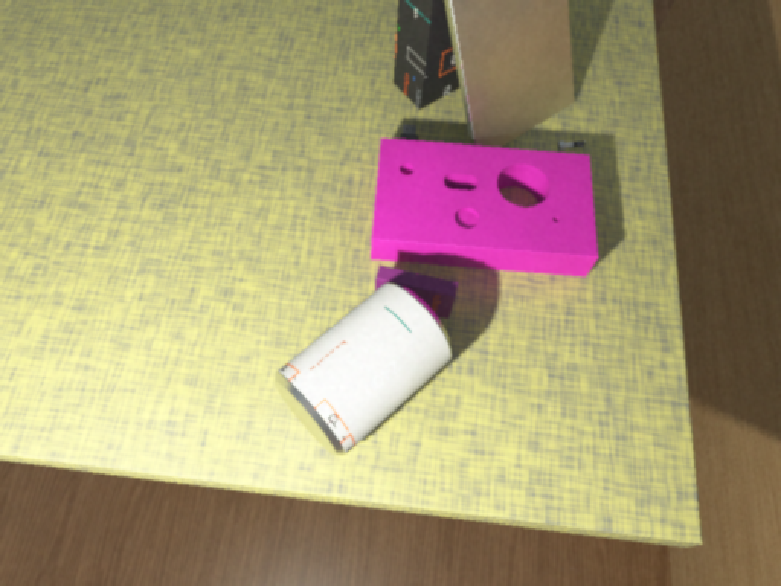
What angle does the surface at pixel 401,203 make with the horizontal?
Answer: 0 degrees.
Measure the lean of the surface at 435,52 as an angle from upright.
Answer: 0 degrees.
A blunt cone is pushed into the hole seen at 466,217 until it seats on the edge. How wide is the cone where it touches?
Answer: 2 cm.
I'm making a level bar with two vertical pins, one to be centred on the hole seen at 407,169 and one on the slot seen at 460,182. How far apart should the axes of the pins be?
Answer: 5 cm.
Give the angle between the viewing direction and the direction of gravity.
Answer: 26 degrees.
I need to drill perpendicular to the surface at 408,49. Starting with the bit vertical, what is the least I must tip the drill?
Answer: 90 degrees.
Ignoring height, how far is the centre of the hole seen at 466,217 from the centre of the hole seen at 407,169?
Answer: 7 cm.
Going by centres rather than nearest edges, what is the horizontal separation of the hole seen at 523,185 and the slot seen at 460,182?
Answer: 5 cm.
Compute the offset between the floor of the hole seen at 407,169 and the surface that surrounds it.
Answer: 1 cm.
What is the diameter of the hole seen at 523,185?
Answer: 4 cm.
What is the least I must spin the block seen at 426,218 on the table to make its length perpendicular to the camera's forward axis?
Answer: 4 degrees.
